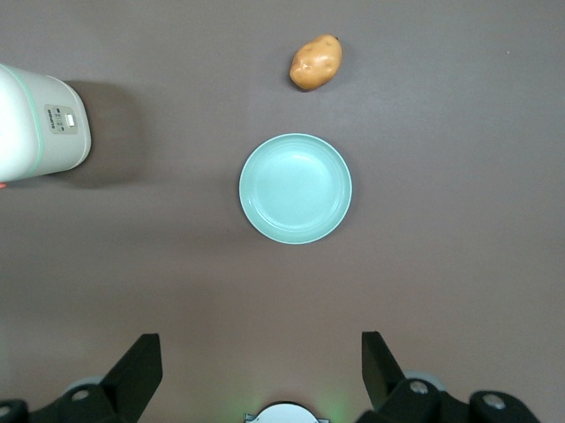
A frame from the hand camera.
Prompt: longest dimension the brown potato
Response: 3.6 in

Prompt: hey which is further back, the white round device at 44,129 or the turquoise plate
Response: the turquoise plate

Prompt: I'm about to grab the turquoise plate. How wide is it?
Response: 7.8 in

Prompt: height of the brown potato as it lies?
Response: 1.8 in

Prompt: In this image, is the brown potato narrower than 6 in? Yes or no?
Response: yes

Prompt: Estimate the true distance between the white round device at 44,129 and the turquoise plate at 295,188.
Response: 15.4 in

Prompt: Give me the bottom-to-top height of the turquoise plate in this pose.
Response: 0.8 in

